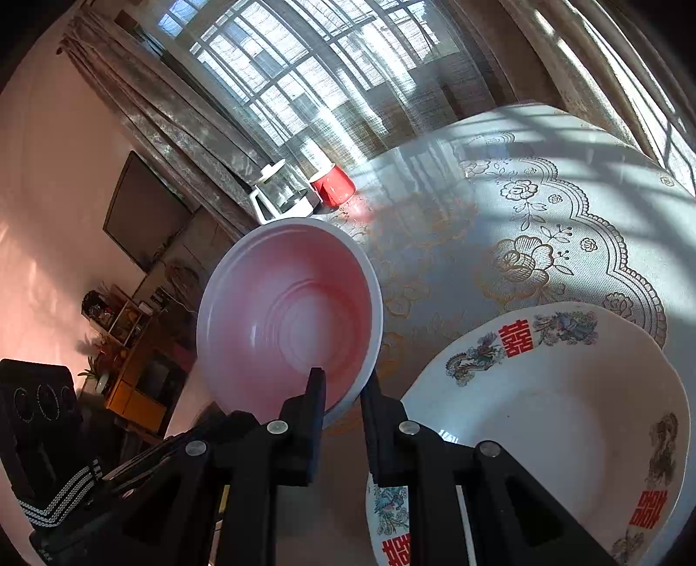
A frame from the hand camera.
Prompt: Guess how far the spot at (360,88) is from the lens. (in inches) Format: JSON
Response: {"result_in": 30.4}

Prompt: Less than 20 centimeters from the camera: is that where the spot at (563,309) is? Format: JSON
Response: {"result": true}

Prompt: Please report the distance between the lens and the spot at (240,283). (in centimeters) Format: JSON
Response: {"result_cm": 16.1}

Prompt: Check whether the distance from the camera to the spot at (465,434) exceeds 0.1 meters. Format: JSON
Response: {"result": true}

